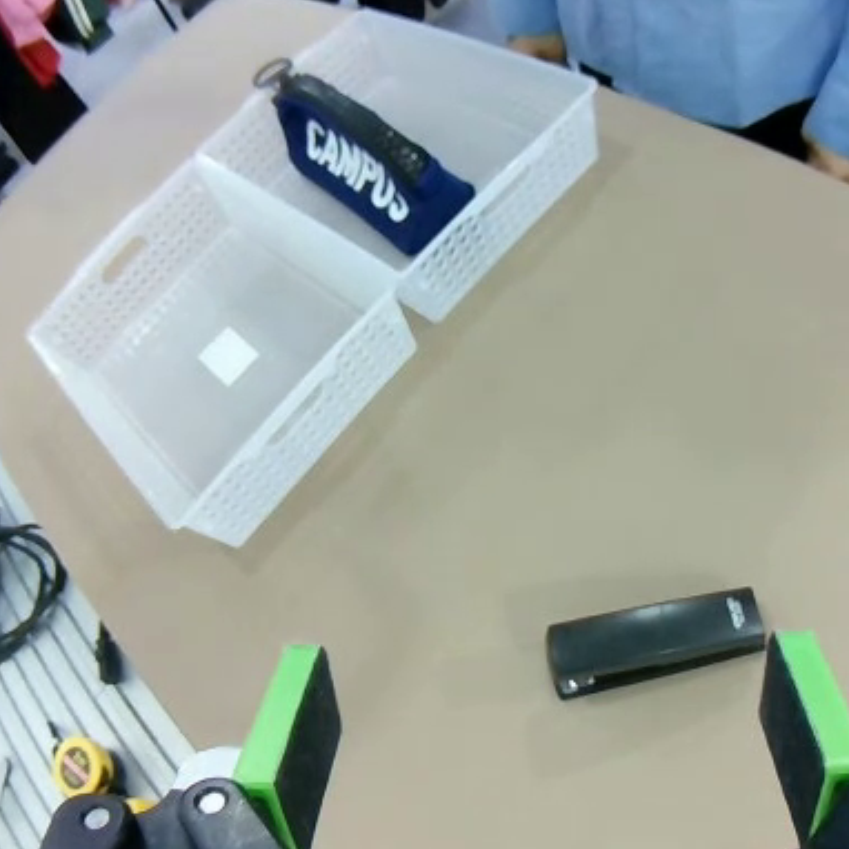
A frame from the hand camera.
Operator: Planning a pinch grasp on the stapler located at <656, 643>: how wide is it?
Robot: ~38 millimetres
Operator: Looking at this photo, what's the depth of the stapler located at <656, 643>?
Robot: ~402 millimetres
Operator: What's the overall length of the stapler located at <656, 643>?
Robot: ~115 millimetres
